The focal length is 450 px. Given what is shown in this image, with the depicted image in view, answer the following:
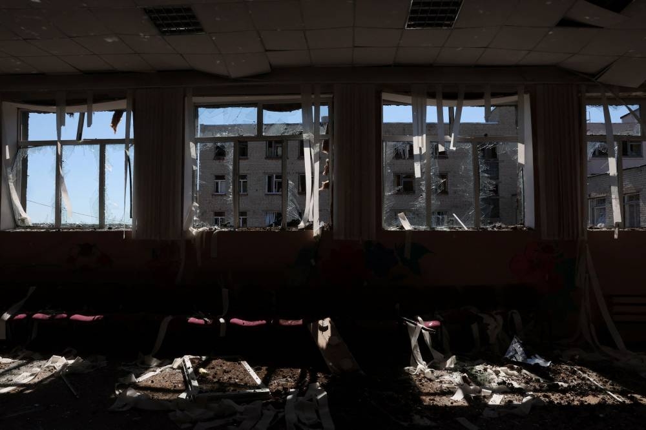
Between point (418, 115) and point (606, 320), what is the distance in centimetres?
328

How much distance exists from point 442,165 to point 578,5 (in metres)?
2.28

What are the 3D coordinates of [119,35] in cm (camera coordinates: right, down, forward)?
(-213, -188, 474)

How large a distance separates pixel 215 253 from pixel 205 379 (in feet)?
6.49

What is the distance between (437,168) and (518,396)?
2.98 meters

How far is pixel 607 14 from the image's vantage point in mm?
4145

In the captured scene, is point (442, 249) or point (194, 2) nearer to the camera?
point (194, 2)

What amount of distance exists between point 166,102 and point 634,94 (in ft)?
19.6

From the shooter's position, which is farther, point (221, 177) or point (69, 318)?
point (221, 177)

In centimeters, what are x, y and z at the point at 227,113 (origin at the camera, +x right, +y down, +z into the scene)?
(-128, -136, 607)

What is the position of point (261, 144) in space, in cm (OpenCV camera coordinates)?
(-81, -92, 597)

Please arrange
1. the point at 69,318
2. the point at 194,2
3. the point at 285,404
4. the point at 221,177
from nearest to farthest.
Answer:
1. the point at 285,404
2. the point at 194,2
3. the point at 69,318
4. the point at 221,177

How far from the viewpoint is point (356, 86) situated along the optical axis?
562 cm

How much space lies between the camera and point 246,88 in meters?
5.80

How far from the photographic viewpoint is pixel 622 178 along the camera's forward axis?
18.6ft

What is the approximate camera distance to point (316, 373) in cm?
422

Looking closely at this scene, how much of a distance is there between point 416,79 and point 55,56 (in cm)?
429

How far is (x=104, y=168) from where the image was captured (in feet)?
20.4

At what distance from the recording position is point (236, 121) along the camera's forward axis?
6.05m

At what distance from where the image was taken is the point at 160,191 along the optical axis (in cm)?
575

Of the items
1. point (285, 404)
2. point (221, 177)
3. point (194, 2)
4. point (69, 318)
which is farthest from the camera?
point (221, 177)

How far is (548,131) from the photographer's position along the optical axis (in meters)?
5.56

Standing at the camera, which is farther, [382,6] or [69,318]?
[69,318]
